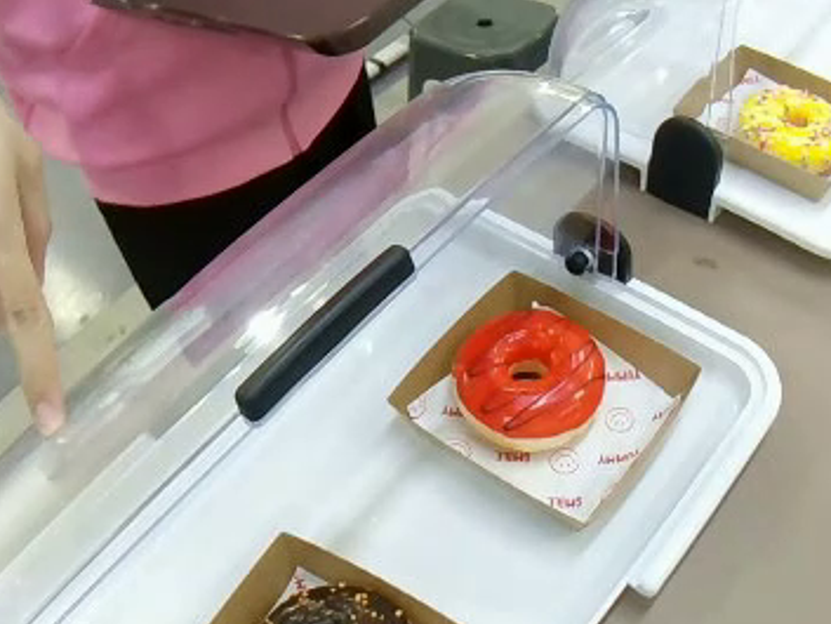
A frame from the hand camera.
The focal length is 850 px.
To protect a centred gripper from the yellow donut near x=792, y=123, on which side should a bumper pad go, left or right?
right
Reading this photo left to right like a line of text, which comes first, the yellow donut near x=792, y=123 or the red-glazed donut near x=528, y=370?
the red-glazed donut
